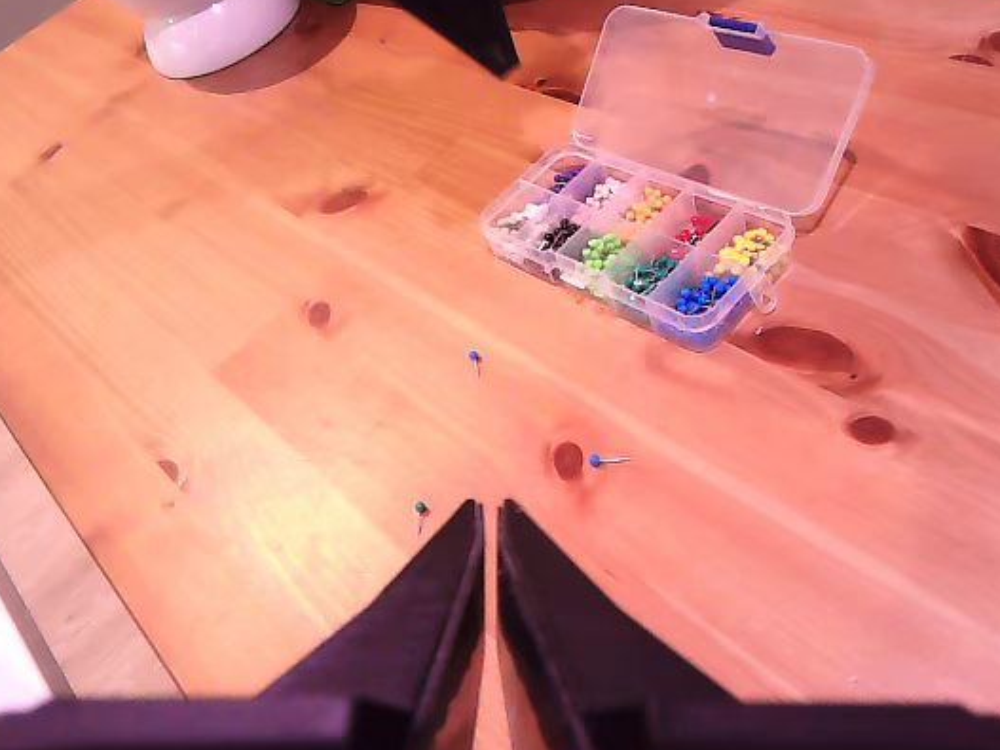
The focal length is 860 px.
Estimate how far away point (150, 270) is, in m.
0.485
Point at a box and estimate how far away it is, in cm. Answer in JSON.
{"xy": [714, 114], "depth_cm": 40.8}
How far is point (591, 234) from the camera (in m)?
0.375
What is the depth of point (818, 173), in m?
0.369
